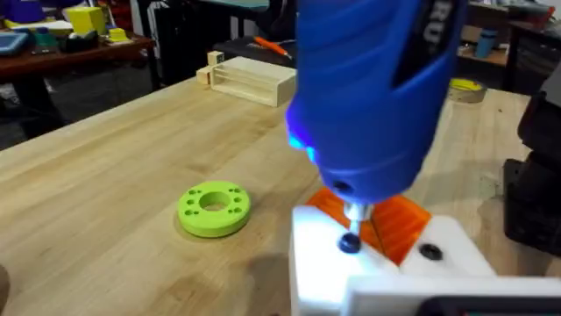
Operator: What's the straight distance from the pale wooden box near (250, 81) over to the blue screwdriver near (368, 96)?
Robot: It's about 24.8 in.
Operator: How far apart, point to point, are the point at (271, 52) and the point at (287, 262)?
Robot: Close to 24.0 in.
Operator: What's the extra depth of the pale wooden box near (250, 81) beyond the blue screwdriver near (368, 96)?
Robot: The gap is 23.8 in.
Operator: Is the point at (271, 52) or the point at (287, 262) the nearer one?
Robot: The point at (287, 262) is the nearer one.
Operator: What's the distance from my viewpoint to the point at (95, 82)?
Robot: Somewhere near 120.9 in.
Operator: Does the point at (399, 104) lie farther from the camera than the point at (454, 94)? True or false?
Robot: false
Operator: How far does the point at (143, 78) lie from the point of view of this shot?
Robot: About 125.5 in.
Operator: Give me the range from the camera to the point at (438, 14).
Robot: Its depth is about 3.7 in.
